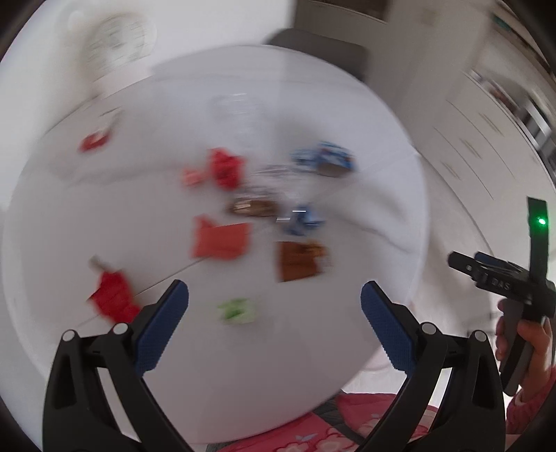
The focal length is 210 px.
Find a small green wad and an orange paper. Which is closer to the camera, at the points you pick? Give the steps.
Small green wad: pixel (237, 312), depth ≈ 22.1 cm
Orange paper: pixel (221, 240), depth ≈ 26.0 cm
Comparison: 22.1 < 26.0
Closer: small green wad
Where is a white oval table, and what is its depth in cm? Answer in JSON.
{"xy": [365, 156], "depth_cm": 38.4}
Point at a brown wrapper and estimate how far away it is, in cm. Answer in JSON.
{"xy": [301, 260], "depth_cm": 26.6}
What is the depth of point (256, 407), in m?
0.191
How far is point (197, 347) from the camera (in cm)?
22.0
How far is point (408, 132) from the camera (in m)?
1.528
